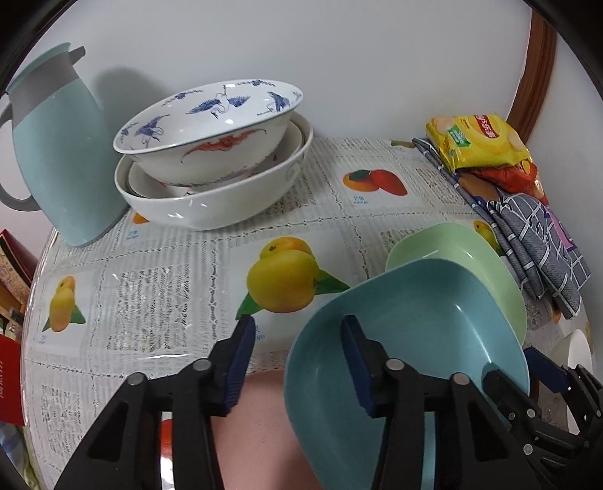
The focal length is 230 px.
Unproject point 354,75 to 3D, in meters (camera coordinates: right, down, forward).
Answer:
(0.083, -0.271, 0.249)

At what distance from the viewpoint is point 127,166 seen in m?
0.168

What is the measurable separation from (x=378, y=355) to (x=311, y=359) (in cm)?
3.6

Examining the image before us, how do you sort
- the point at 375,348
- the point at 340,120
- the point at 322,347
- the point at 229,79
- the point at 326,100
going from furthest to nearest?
1. the point at 340,120
2. the point at 326,100
3. the point at 229,79
4. the point at 322,347
5. the point at 375,348

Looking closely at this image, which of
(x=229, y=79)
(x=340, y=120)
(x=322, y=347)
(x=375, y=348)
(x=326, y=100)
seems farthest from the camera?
(x=340, y=120)

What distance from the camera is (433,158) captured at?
0.987ft

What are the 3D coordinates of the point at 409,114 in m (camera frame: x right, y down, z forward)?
(0.197, -0.260, 0.311)

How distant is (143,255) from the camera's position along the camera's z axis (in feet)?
0.610

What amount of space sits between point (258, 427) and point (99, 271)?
210 millimetres

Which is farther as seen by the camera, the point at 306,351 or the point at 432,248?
the point at 432,248

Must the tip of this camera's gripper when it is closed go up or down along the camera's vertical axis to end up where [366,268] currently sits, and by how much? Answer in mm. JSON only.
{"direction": "up", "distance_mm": 30}

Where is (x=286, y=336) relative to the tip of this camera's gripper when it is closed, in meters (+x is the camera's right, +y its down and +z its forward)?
(-0.007, 0.015, 0.021)

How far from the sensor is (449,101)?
11.39 inches

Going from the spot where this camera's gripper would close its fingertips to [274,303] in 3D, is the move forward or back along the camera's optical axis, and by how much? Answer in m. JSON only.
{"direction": "forward", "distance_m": 0.034}

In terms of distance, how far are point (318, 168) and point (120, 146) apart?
21.8 cm

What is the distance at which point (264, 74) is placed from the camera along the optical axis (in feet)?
0.747

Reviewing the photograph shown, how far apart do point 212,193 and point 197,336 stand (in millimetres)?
100

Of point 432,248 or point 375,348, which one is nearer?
point 375,348

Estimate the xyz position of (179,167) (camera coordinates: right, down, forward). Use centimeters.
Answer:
(-8.3, -6.7, 13.9)

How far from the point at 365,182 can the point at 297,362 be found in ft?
0.732

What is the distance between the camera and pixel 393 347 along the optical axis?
0.128 m

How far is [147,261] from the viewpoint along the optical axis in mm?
183

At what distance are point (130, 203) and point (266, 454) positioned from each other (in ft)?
0.666

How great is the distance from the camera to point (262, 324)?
6.10 inches

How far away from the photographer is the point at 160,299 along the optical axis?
0.536 ft

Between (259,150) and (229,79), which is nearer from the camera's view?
(259,150)

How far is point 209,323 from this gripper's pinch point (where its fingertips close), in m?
0.069
